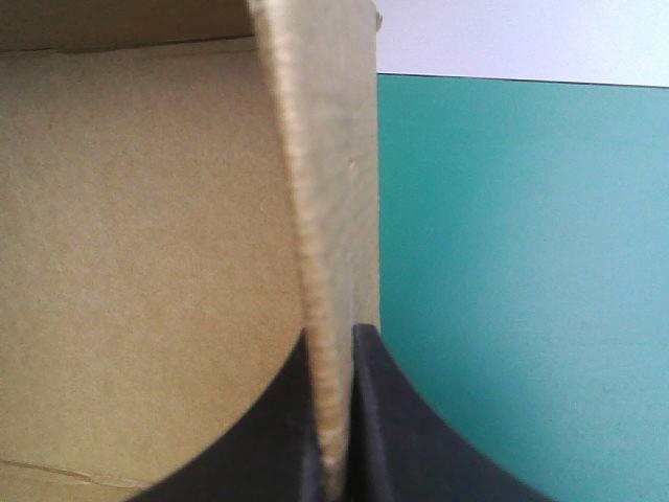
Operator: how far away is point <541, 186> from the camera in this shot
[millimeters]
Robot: 415 mm
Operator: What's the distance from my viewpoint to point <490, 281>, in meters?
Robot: 0.397 m
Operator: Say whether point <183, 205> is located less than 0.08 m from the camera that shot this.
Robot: no
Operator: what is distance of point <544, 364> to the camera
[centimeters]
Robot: 35.7 cm
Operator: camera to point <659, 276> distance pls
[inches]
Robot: 14.0 in
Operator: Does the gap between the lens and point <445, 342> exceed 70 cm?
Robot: no
